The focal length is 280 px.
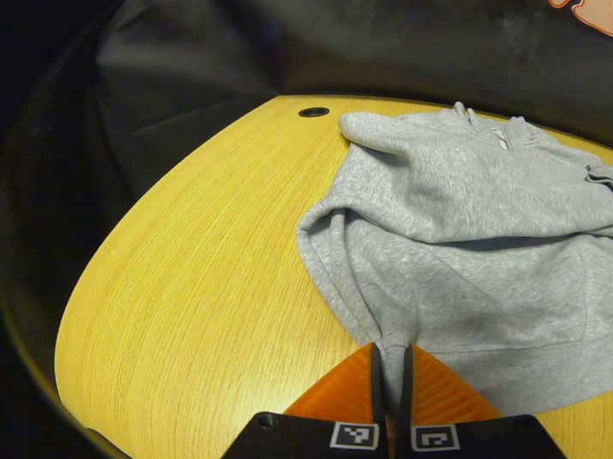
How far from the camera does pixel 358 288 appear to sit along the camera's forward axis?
0.17 meters

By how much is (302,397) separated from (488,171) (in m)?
0.24

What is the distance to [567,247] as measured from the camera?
0.476 ft

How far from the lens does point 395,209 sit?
21.1 centimetres

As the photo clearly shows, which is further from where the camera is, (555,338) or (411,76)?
(411,76)

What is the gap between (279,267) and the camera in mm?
206

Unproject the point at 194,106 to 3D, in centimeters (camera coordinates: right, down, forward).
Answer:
(-28.1, -30.5, 53.5)

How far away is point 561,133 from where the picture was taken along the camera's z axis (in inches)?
13.65

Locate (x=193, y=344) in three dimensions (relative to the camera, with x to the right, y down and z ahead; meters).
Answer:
(-0.087, 0.087, 0.168)

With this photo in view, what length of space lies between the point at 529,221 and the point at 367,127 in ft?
0.67

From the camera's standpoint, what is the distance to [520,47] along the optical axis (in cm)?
26.3

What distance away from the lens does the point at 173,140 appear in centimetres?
58.0

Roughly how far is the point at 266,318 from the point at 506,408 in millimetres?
158

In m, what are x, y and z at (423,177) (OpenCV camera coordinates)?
(0.091, -0.048, 0.199)

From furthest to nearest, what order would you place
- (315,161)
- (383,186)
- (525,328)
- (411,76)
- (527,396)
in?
(411,76)
(315,161)
(383,186)
(525,328)
(527,396)

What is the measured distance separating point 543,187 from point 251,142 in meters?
0.38

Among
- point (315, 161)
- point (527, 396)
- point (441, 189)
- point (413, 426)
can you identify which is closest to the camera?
point (413, 426)

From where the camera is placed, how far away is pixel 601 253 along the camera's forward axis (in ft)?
0.42

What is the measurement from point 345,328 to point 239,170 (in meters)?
0.25

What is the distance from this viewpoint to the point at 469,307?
136 millimetres

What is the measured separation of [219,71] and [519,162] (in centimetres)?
59.7

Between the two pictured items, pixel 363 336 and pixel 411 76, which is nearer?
pixel 363 336
